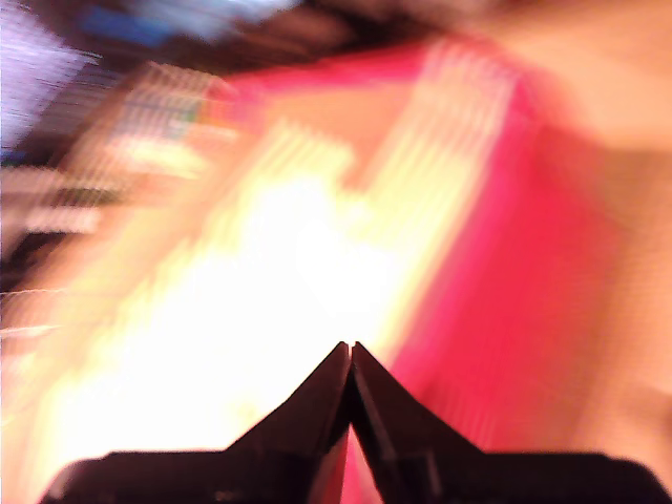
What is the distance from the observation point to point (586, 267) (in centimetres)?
25.4

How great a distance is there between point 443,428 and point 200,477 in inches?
1.83

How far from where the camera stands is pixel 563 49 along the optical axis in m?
0.35

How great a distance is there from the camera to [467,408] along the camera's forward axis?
19.2 cm

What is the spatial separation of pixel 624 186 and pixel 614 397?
0.386 ft

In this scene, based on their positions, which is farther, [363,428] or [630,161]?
[630,161]

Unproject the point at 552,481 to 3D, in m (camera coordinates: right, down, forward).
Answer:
(0.023, 0.025, 0.053)

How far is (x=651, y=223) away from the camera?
0.805 feet

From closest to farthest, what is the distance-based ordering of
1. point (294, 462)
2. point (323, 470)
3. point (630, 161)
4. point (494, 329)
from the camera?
point (294, 462) < point (323, 470) < point (494, 329) < point (630, 161)

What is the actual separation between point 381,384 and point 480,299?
10.1cm

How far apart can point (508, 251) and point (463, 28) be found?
31.2cm

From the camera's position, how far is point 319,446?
0.263 ft

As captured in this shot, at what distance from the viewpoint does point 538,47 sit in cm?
36.7

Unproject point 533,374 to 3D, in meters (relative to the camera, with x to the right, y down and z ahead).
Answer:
(0.092, 0.059, 0.229)

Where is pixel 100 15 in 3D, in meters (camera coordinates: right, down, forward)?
(-0.253, -0.248, 0.501)

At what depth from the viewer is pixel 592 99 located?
310mm

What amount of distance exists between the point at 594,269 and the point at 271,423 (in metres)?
0.22

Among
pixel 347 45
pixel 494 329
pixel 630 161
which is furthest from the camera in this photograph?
pixel 347 45

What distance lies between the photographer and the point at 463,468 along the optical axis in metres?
0.05

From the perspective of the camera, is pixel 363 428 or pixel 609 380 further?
pixel 609 380

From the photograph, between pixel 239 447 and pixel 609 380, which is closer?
pixel 239 447

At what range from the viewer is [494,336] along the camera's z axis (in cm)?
20.0

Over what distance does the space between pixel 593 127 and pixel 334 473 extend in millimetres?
283
